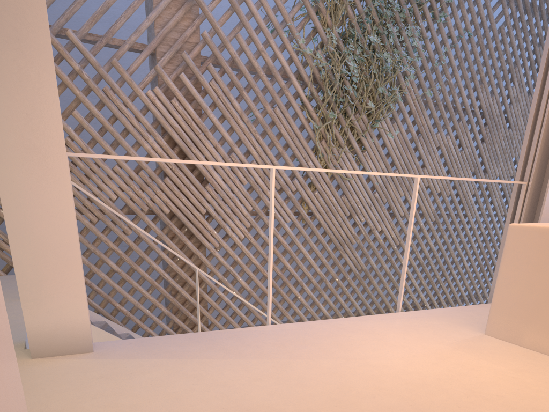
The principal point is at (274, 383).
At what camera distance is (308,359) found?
1189mm

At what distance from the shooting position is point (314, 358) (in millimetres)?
1198

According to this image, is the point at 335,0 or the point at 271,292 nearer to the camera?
the point at 271,292

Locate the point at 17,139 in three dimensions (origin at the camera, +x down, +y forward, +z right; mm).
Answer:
(-530, 958, -557)

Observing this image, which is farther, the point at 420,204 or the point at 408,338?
the point at 420,204

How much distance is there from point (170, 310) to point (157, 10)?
5.02 feet

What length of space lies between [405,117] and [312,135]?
2.72ft

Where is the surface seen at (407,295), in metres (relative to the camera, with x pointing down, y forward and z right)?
(-1.09, 5.50, 1.66)

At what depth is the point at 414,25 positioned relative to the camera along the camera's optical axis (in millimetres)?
2954

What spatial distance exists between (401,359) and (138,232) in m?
1.83

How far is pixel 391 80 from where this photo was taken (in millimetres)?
2948

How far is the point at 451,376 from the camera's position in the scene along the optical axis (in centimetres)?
110

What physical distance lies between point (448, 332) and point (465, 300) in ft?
10.2

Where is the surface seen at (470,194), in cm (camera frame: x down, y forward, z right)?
(-161, 376, 167)

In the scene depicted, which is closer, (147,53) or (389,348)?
(389,348)

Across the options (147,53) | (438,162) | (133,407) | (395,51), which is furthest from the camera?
(438,162)

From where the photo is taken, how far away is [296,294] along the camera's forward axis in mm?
3164

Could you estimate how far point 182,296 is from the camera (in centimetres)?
281

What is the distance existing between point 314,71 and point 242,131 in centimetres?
61

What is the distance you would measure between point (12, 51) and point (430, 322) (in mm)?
1376

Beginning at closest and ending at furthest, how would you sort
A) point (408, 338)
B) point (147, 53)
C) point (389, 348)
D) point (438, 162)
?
point (389, 348)
point (408, 338)
point (147, 53)
point (438, 162)

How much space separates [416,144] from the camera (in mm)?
3281

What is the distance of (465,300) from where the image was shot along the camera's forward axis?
4.25m
